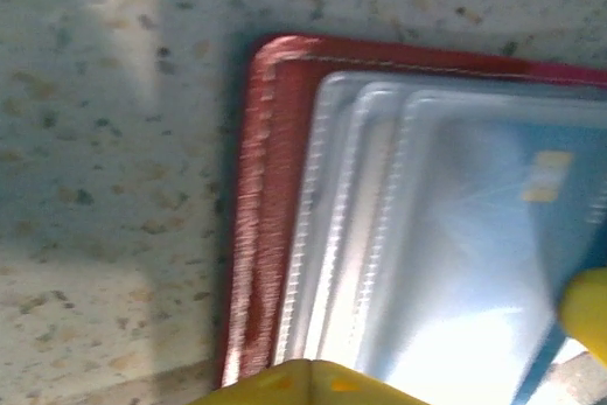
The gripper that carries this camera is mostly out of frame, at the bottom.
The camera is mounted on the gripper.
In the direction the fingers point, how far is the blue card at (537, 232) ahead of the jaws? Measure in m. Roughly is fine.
0.03
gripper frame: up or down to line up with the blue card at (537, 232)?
up
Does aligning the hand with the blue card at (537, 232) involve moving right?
yes
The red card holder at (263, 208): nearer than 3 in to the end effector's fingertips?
yes
